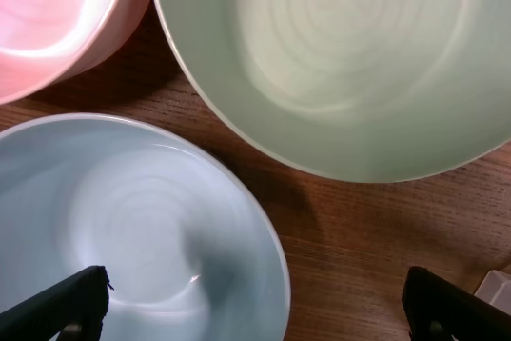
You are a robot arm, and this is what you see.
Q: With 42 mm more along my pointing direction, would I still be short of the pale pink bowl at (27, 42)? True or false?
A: True.
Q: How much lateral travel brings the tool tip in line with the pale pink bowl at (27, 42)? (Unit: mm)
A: Best guess: 94 mm to the left.
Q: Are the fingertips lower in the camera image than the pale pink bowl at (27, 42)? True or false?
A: True.
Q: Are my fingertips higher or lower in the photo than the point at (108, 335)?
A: The fingertips are higher in the photo.
